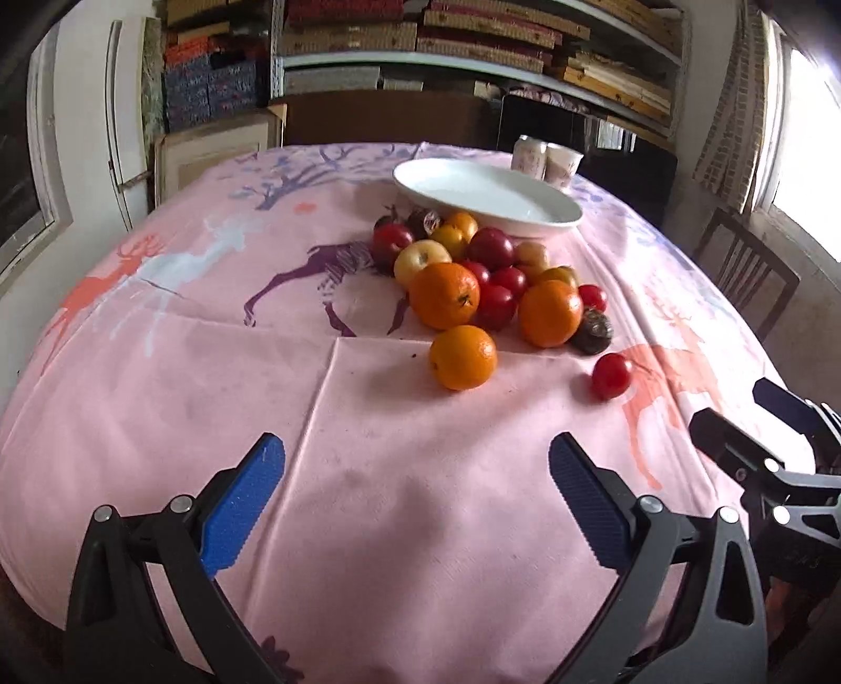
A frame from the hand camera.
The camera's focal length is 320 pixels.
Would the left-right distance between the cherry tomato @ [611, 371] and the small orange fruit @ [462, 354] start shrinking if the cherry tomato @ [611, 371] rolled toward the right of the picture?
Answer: No
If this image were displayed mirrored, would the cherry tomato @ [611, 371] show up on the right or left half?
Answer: Left
